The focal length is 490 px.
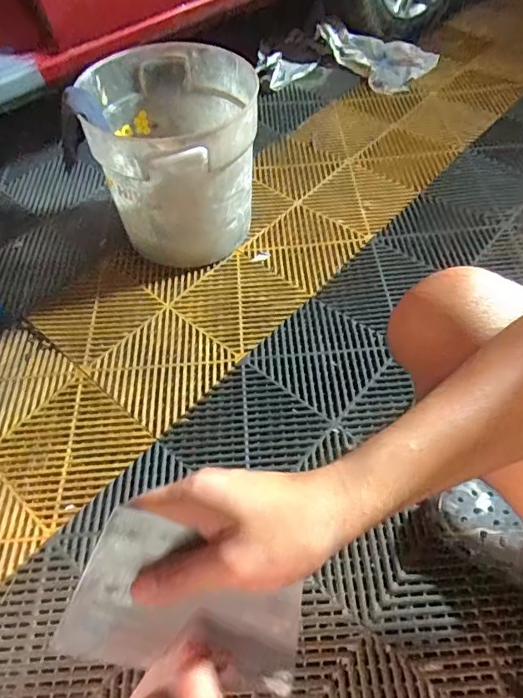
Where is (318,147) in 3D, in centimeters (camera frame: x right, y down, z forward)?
(12.9, -45.8, 110.7)

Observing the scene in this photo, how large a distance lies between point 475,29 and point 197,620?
4.801ft

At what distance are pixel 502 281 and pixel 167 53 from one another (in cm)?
72.3

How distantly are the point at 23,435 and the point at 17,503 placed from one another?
0.362ft

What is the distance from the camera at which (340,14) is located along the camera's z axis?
1.145 meters

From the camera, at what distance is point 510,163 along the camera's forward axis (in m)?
1.079

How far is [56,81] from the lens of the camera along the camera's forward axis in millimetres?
862

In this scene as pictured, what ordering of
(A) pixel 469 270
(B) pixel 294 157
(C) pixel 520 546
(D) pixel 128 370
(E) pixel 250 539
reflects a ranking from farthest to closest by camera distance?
1. (B) pixel 294 157
2. (D) pixel 128 370
3. (C) pixel 520 546
4. (A) pixel 469 270
5. (E) pixel 250 539

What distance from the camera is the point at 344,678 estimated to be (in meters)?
0.567

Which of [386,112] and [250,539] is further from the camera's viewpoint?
[386,112]

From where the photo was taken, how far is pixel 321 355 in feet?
2.741

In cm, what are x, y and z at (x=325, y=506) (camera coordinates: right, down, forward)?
(3.4, 8.4, 26.1)

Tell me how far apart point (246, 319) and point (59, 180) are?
0.533 metres

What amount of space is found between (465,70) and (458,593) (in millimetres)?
1175

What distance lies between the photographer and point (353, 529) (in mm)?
262

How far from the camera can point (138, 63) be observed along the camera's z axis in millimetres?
840

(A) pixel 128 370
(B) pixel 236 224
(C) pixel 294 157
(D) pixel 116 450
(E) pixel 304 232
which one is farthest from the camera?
(C) pixel 294 157

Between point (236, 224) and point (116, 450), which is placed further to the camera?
point (236, 224)

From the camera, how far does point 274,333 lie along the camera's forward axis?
86.9 cm

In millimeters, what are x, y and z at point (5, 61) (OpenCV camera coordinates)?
(-414, -465, 788)

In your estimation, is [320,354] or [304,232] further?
[304,232]

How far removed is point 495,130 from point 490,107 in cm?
8.6

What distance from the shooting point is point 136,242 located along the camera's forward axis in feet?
3.066
